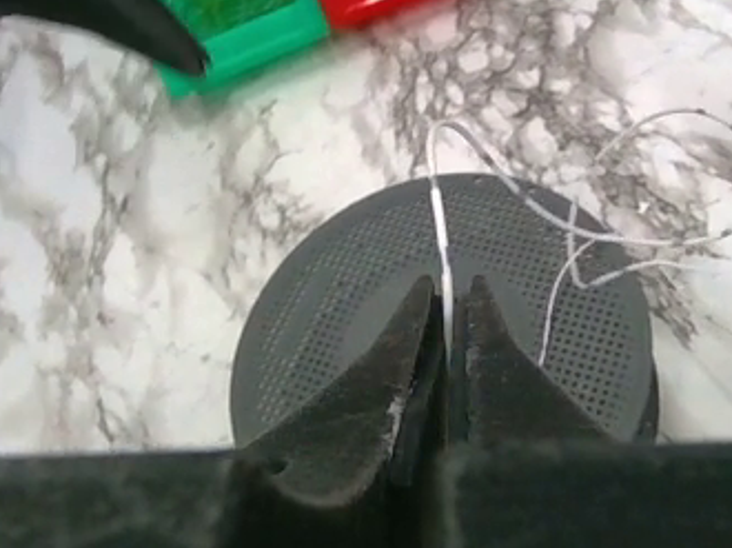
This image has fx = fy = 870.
Find the depth of the surface at (546,96). In metres, please. Digits only. 0.552
What distance separates the surface at (402,442) from the camera? In metres, please. Digits only. 0.082
From the camera, how far is the surface at (52,132)? In metres, please. Digits only. 0.685
What's the distance from my viewpoint to the surface at (176,236)? In metres, please. Digits only. 0.588
